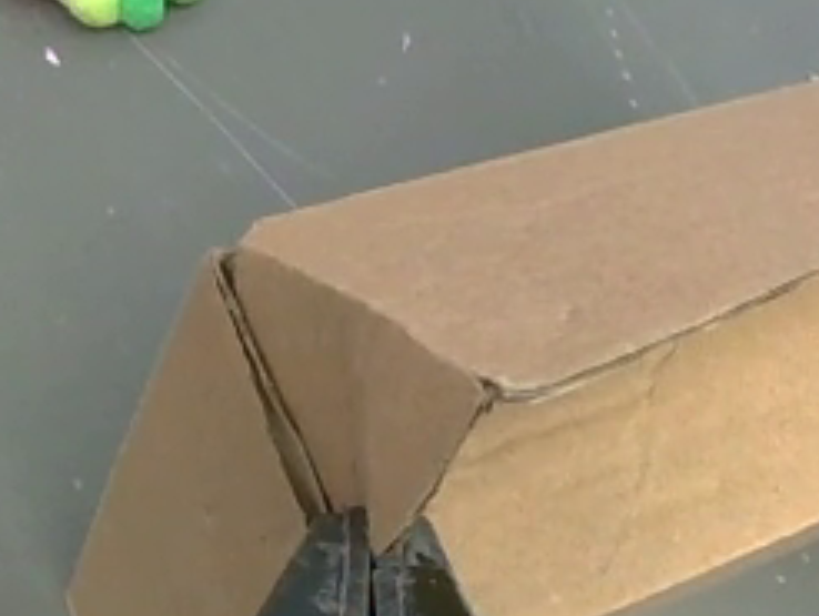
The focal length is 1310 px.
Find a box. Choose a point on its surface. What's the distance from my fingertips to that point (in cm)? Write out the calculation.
Where the fingertips would meet: pixel (374, 550), depth ≈ 14.9 cm
Box: pixel (367, 371), depth ≈ 14.6 cm
Forward = object depth - fingertip depth = 14.6 - 14.9 = -0.3 cm
Right of the fingertips ≈ -0.1 cm
Down from the fingertips ≈ -2.0 cm
Distance = sqrt(forward^2 + right^2 + down^2) = sqrt((-0.3)^2 + (-0.1)^2 + (-2.0)^2) = 2.0 cm
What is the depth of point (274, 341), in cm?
16.1
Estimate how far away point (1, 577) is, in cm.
31.8
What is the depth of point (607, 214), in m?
0.17
